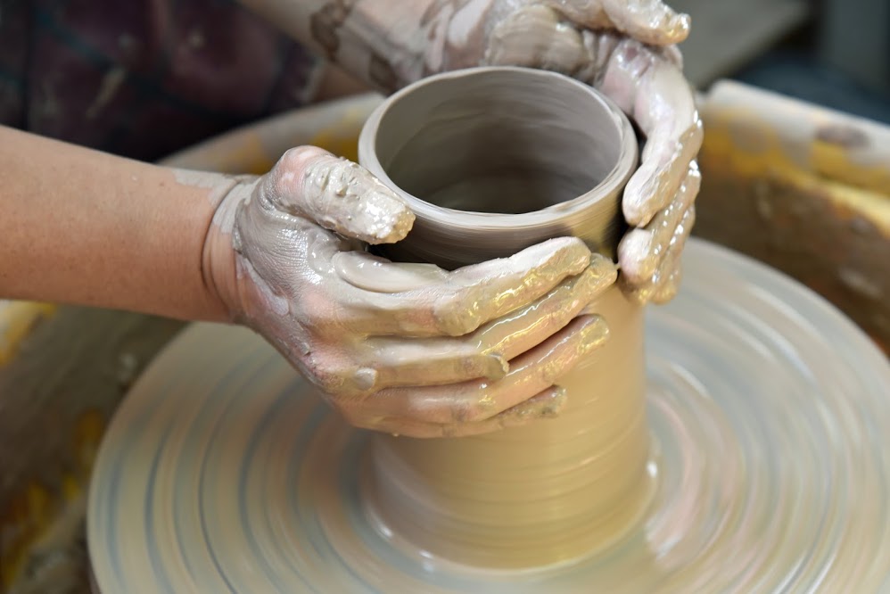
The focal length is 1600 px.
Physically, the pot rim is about 10 cm in length.
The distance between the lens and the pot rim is 55 cm.
